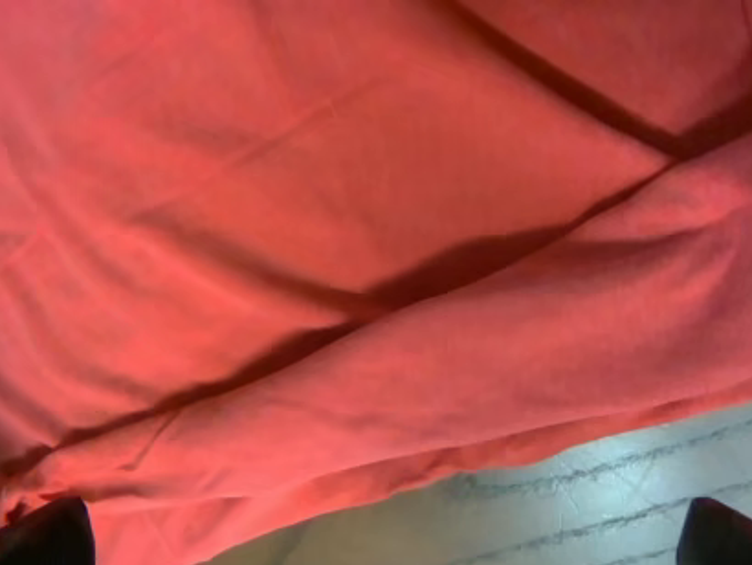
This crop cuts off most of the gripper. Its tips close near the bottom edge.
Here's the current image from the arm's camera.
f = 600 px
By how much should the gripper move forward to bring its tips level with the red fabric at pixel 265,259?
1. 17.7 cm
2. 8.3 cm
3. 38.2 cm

1.

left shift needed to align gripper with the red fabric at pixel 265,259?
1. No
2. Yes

2.

